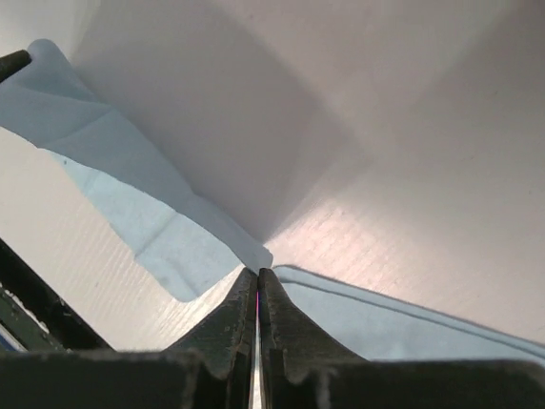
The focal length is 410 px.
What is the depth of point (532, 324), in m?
0.160
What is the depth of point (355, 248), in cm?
17.9
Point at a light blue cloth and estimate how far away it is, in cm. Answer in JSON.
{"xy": [189, 242], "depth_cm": 21.7}
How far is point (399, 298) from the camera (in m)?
0.179
